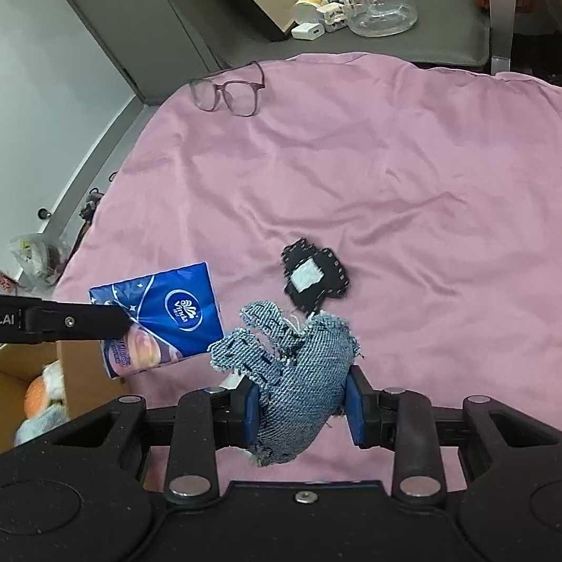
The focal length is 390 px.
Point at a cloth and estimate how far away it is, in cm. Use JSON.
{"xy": [301, 378], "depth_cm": 11.9}
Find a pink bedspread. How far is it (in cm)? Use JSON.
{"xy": [520, 232], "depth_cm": 29.9}
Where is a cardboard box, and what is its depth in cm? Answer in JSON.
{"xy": [10, 367], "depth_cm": 34.3}
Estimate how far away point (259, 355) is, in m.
0.120
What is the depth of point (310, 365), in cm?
12.1
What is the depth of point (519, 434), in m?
0.075
